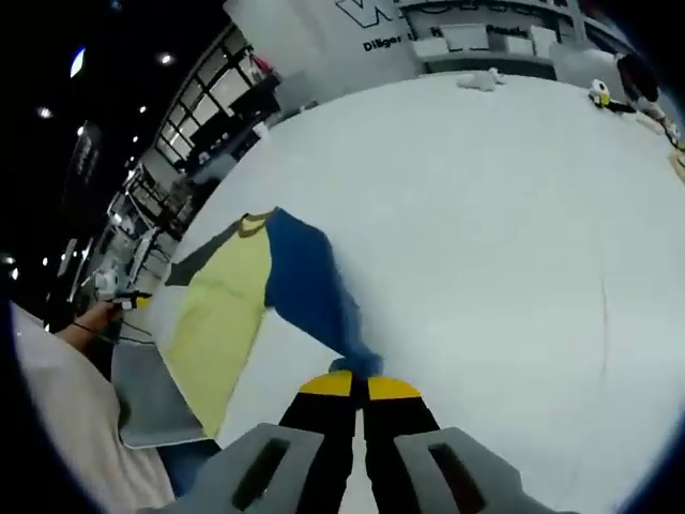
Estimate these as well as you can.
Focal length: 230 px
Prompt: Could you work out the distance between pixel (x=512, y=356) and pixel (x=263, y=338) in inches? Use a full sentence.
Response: The distance from pixel (x=512, y=356) to pixel (x=263, y=338) is 12.2 in.

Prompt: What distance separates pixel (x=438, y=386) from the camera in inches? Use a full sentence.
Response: From the look of it, pixel (x=438, y=386) is 7.1 in from the camera.

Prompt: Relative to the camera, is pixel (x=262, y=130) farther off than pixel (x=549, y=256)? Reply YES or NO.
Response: YES.

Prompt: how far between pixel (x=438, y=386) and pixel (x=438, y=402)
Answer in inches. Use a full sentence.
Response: The Euclidean distance from pixel (x=438, y=386) to pixel (x=438, y=402) measures 0.6 in.

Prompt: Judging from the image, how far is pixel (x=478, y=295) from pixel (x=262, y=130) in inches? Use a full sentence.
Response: The distance of pixel (x=478, y=295) from pixel (x=262, y=130) is about 47.7 in.

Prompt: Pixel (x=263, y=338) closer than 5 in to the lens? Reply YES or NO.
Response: NO.

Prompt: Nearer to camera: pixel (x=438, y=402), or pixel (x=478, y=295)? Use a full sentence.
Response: Between pixel (x=438, y=402) and pixel (x=478, y=295), the one that comes first in depth is pixel (x=438, y=402).

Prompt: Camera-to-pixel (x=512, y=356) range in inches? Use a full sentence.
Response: In camera coordinates, pixel (x=512, y=356) has a depth of 6.4 in.

